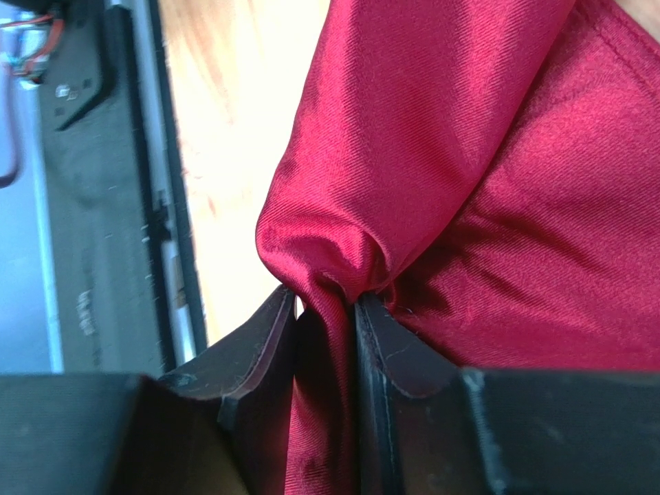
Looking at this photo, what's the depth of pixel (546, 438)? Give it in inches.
It's about 1.2 in away.
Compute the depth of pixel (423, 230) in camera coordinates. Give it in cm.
The camera is 11.9 cm from pixel (423, 230).
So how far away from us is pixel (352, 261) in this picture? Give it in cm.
I'd estimate 11.4 cm.
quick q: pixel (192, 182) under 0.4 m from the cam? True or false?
True
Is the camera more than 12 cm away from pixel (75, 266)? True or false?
True
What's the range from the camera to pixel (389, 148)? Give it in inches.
Roughly 4.4 in from the viewpoint.
